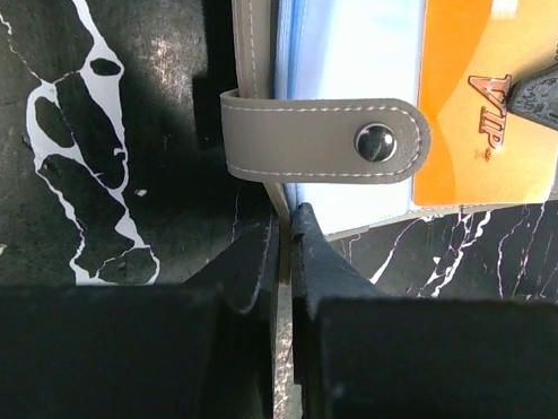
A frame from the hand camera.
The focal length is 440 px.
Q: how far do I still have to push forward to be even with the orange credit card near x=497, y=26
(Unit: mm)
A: 49mm
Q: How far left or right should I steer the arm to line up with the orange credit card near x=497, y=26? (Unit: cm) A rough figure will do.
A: Right by 7cm
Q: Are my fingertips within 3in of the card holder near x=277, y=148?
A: Yes
